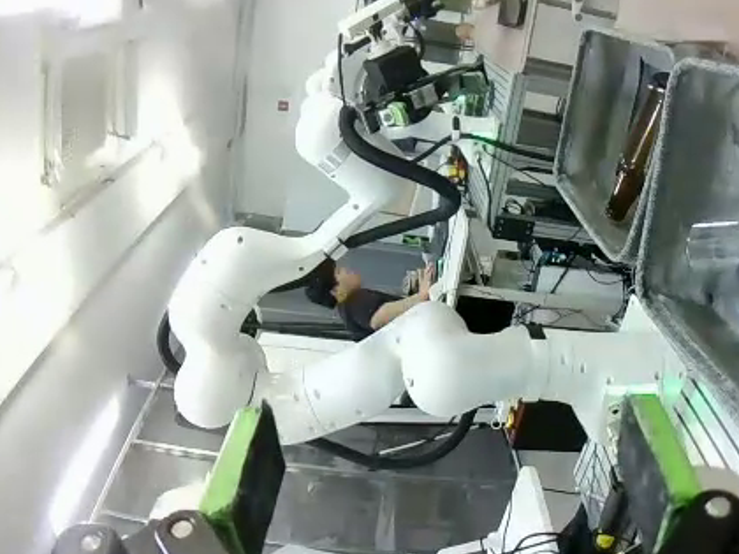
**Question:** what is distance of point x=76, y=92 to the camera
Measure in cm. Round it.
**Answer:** 269 centimeters

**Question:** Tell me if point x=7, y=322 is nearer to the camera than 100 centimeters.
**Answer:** no

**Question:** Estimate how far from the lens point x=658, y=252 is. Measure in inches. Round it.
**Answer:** 21 inches

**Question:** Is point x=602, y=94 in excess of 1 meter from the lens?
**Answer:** no

